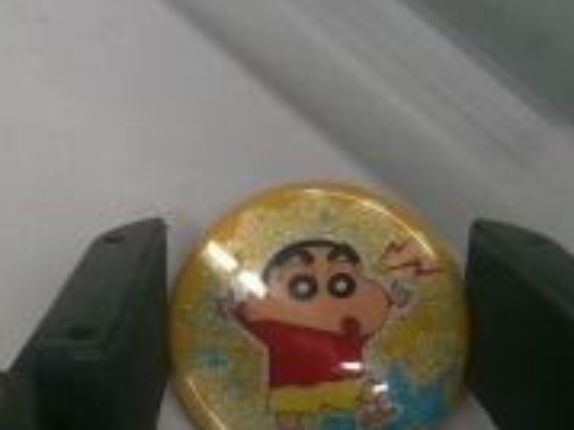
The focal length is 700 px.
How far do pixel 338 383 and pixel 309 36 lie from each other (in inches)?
2.21

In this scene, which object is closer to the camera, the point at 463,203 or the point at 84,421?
the point at 84,421

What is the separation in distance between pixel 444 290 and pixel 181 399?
4.2 centimetres

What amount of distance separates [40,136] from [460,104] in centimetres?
6.9

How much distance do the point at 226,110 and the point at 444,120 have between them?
0.035 metres

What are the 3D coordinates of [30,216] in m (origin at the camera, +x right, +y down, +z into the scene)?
(-0.041, 0.000, 0.109)

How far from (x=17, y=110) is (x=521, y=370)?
8.5 cm

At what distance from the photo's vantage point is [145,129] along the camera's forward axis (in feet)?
0.369

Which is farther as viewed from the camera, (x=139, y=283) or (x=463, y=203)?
(x=463, y=203)

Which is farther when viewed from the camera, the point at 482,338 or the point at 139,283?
the point at 482,338

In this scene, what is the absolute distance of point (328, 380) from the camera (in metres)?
0.099

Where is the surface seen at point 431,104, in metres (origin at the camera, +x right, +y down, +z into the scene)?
(0.023, -0.018, 0.116)

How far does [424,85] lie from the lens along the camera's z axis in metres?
0.116

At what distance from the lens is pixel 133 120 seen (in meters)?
0.113

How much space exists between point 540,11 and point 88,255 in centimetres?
6.2

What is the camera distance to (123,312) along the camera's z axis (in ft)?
0.231

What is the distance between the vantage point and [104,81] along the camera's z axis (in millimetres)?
113

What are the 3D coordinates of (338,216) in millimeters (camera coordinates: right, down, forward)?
(7, 0, 100)

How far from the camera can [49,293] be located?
107 millimetres

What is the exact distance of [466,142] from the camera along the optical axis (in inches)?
4.53

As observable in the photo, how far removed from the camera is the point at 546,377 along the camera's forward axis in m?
0.075
